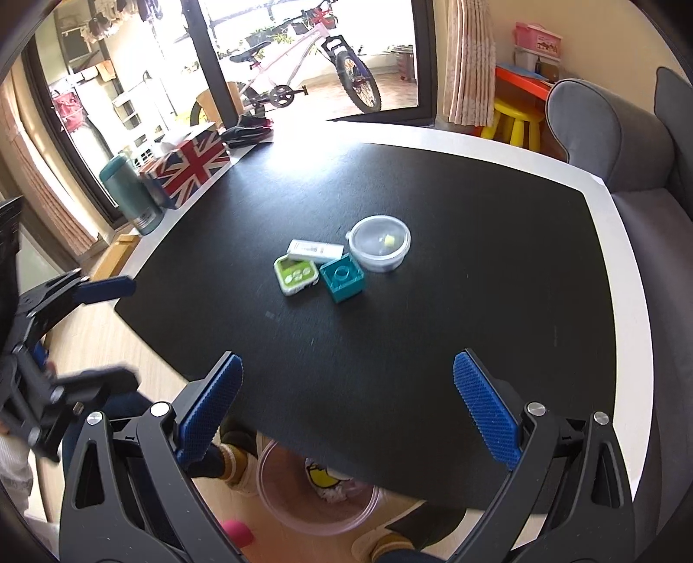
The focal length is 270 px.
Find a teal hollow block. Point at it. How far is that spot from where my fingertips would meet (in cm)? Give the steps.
Where the fingertips would meet: at (348, 354), depth ≈ 12.9 cm
Teal hollow block: at (342, 276), depth ≈ 23.9 cm
Forward = object depth - fingertip depth = 23.9 - 12.9 = 11.0 cm
Right of the fingertips ≈ -0.4 cm
Down from the fingertips ≈ -4.0 cm
Straight-line distance = √(forward² + right² + down²) = √(11.0² + (-0.4)² + (-4.0)²) = 11.7 cm
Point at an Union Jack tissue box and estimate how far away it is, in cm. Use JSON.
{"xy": [172, 179], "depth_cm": 37.8}
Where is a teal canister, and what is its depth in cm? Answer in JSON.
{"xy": [133, 208], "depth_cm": 34.6}
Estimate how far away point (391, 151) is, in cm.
39.5
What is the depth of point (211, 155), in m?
0.43
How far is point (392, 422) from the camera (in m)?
0.18
